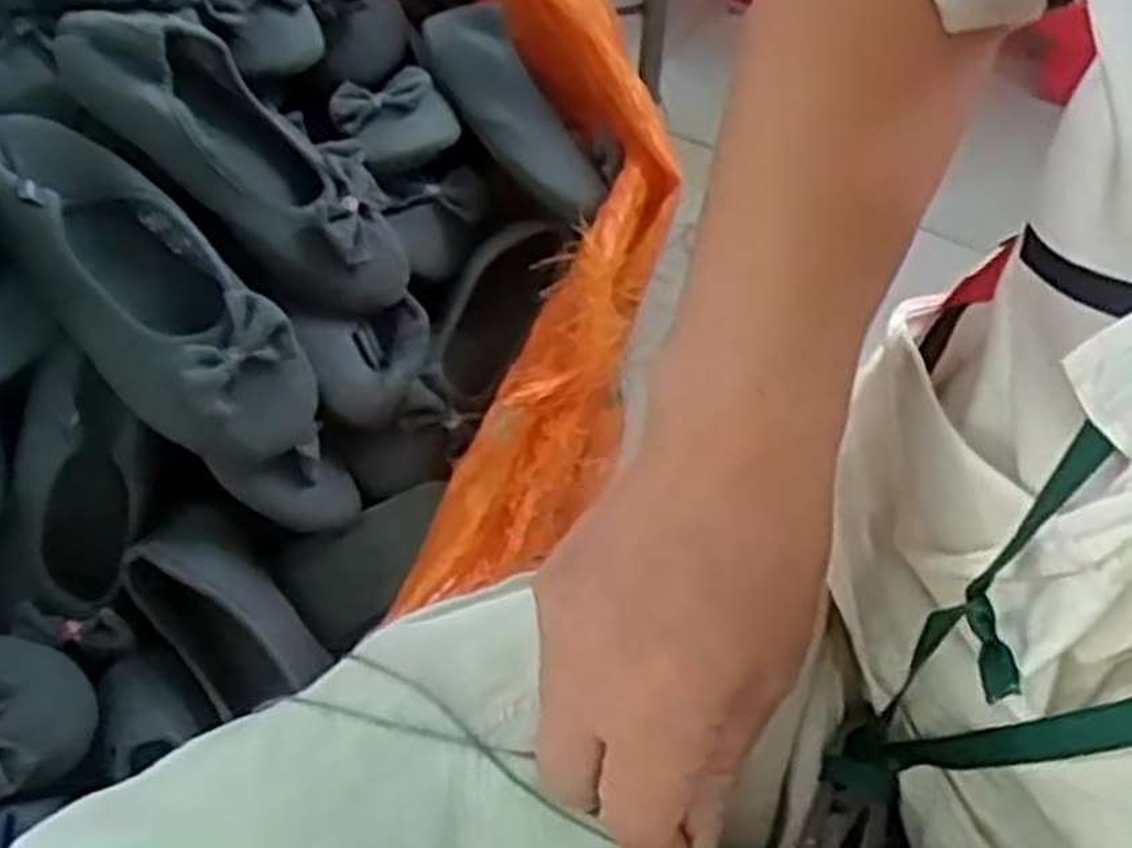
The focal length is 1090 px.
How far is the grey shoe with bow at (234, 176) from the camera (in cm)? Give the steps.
Edge pixels: (77, 11), (401, 299)
True size ~ 26.6 cm
Size in the image = sqrt((401 - 77)**2 + (299 - 11)**2) = 433 px
Distance from the camera = focal length * true size / size in the image = 1090 * 26.6 / 433 = 67.0 cm
